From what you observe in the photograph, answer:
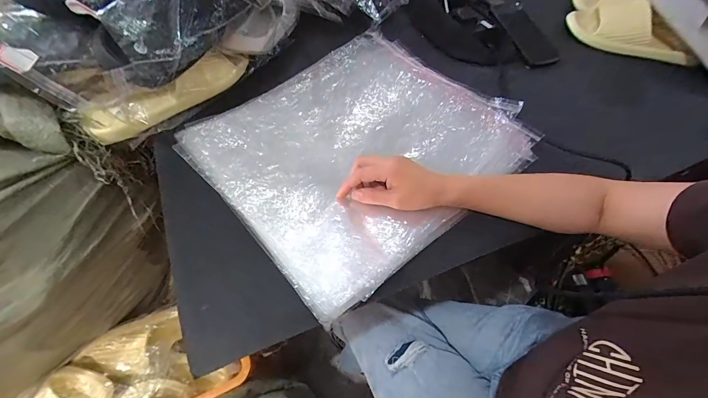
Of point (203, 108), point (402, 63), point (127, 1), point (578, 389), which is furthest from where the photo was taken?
point (402, 63)

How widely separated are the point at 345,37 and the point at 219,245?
44.6 centimetres

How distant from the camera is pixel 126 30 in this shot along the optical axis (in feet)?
1.21

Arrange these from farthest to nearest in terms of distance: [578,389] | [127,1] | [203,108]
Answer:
[203,108] → [127,1] → [578,389]

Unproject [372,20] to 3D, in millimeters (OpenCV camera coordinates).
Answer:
(35, -335, 596)

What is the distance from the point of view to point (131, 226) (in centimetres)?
49.8

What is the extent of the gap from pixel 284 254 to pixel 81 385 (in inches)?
19.84

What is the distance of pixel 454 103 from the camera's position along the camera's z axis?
1.616 feet

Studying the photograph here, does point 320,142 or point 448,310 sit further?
point 448,310

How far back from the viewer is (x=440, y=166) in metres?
0.46

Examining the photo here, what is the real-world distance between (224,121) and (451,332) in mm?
501

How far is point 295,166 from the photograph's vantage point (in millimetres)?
421

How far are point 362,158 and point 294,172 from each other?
9.1 centimetres

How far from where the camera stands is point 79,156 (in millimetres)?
424

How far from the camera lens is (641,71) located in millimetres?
693

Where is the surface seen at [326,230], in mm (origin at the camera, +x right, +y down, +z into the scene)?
(-32, 37, 376)

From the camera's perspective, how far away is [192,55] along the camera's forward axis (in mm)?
409

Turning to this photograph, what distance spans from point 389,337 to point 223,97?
0.46 meters

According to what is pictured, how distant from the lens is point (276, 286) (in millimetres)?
348

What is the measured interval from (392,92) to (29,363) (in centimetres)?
67.1

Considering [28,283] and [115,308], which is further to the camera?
[115,308]

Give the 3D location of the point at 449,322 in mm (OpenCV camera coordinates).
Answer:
(171, 221, 569)

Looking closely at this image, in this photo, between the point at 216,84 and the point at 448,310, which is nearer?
the point at 216,84
